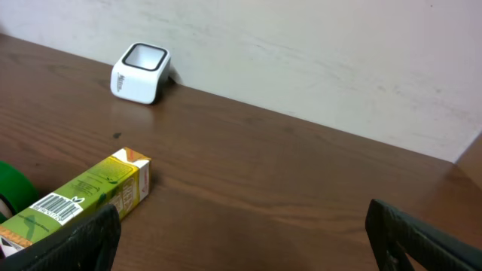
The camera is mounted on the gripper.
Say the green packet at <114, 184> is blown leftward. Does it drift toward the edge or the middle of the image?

the edge

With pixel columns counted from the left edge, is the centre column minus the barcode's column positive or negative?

positive

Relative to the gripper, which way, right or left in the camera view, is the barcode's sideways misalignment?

left

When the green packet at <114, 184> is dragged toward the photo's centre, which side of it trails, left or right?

left

